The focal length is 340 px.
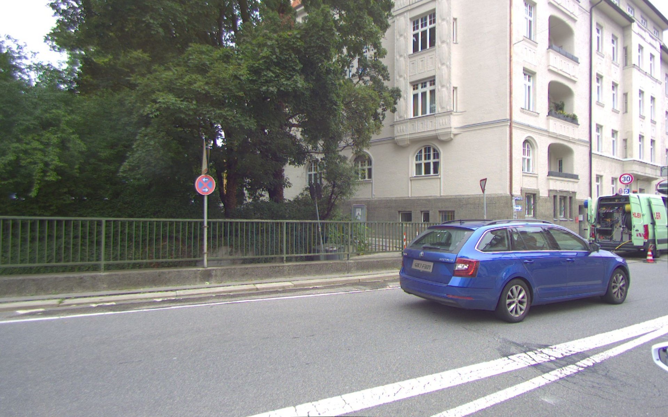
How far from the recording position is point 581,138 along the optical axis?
23.9m

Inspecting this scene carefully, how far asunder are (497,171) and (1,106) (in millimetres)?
20402

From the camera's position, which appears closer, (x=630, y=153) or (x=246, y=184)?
(x=246, y=184)

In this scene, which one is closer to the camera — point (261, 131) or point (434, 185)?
point (261, 131)

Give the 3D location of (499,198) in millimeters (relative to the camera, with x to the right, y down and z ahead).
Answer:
(8921, -682, 18795)

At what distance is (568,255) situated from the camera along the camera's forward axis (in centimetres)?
554

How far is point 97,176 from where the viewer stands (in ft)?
37.7

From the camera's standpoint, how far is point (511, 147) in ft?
62.6

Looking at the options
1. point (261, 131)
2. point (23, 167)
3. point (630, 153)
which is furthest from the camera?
point (630, 153)

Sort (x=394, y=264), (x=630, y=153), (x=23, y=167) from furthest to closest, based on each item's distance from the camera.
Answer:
(x=630, y=153)
(x=23, y=167)
(x=394, y=264)

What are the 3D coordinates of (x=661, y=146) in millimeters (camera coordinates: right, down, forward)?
(31813, -6049, 33540)

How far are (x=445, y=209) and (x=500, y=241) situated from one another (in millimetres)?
14763

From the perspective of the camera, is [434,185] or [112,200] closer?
[112,200]

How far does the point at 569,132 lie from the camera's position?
22557 mm

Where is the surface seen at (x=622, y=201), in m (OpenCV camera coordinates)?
(12.11, -0.38, 14.52)

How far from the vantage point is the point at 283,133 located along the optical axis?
640 inches

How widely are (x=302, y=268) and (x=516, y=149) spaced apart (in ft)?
53.4

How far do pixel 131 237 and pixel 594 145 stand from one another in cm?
3042

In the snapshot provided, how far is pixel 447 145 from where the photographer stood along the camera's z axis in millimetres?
20686

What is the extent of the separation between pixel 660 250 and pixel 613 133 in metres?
15.4

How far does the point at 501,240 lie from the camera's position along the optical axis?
669cm

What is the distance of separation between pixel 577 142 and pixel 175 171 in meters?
25.3

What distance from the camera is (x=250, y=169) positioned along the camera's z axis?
1173cm
